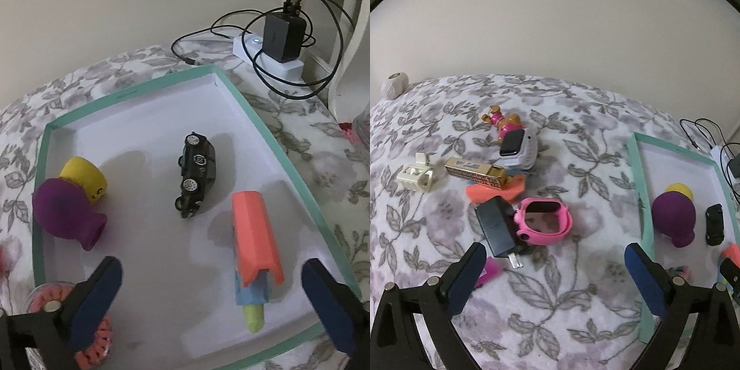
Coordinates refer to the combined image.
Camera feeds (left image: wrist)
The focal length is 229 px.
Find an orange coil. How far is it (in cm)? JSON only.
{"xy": [103, 343], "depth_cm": 11.2}
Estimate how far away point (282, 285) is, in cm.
15.4
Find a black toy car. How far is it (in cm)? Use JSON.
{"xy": [197, 175], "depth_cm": 17.1}
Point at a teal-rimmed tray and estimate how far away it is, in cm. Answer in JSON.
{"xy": [280, 156], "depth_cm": 18.4}
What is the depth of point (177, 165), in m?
0.210
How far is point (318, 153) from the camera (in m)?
0.215
